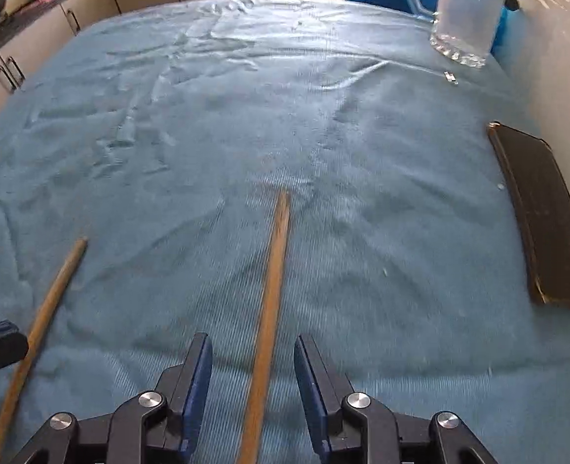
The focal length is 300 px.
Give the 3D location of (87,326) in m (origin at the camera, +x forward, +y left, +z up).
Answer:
(0.135, 0.109, -0.050)

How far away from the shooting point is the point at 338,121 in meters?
0.21

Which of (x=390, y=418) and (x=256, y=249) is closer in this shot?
(x=390, y=418)

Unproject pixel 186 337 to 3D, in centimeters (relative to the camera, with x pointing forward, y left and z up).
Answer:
(13.5, 4.7, -5.1)

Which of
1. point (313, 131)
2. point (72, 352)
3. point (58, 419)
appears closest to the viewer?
point (58, 419)

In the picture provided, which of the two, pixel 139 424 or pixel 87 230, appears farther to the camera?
pixel 87 230

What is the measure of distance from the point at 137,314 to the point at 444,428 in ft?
0.48

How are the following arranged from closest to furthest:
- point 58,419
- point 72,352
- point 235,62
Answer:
point 58,419
point 72,352
point 235,62

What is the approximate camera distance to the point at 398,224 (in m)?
0.17

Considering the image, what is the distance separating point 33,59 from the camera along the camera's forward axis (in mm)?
719

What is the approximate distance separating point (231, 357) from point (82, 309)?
9.2 centimetres

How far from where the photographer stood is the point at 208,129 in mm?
207

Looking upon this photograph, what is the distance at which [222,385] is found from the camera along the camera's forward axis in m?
0.12

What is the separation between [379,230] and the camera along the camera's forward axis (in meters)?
0.17

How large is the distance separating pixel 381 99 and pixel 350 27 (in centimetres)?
16.5

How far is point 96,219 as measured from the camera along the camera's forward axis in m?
0.17

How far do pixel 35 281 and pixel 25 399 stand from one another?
78 millimetres

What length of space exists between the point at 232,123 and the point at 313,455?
0.21 meters

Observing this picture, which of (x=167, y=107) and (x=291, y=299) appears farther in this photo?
(x=167, y=107)

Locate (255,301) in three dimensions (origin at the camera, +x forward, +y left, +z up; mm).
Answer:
(145, 14, -34)

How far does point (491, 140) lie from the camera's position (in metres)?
0.21

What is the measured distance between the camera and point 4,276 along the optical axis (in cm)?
14.8

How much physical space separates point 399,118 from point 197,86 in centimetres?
17.0
